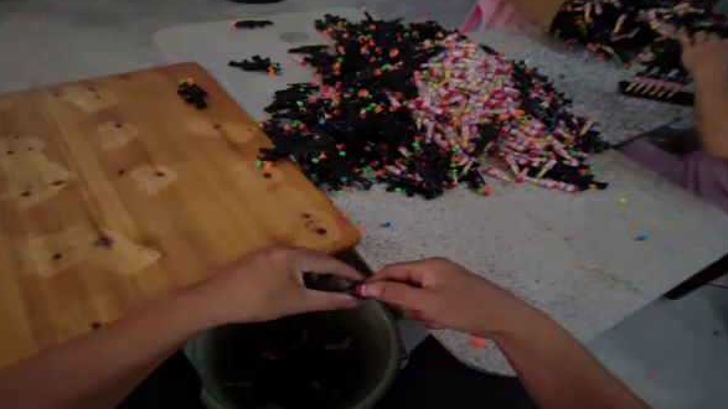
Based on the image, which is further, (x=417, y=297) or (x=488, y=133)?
(x=488, y=133)

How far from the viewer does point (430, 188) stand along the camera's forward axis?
0.677m

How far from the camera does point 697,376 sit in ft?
3.727

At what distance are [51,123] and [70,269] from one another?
1.304ft

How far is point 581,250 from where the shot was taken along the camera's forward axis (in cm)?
63.3

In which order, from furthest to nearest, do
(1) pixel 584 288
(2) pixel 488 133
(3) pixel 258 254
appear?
(2) pixel 488 133, (1) pixel 584 288, (3) pixel 258 254

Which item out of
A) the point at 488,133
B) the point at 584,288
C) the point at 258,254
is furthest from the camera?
the point at 488,133

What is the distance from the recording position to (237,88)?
0.833 metres

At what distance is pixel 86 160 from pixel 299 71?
508 millimetres

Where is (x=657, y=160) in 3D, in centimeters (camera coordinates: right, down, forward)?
(64.5, -12.1, 95.5)

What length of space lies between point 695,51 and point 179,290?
3.613ft

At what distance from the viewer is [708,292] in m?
1.325

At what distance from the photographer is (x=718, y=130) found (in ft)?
2.600

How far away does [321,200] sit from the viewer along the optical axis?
0.606 meters

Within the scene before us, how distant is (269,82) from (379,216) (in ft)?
1.630

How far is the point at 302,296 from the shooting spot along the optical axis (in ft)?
1.044

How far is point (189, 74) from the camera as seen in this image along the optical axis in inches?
33.88

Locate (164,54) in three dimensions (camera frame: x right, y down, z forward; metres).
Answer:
(-0.490, -0.481, 0.974)

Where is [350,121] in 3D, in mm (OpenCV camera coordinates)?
(-26, -183, 691)

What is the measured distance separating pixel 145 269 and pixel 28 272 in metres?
0.143

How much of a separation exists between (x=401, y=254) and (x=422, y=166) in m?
0.226

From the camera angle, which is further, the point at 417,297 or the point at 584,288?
the point at 584,288
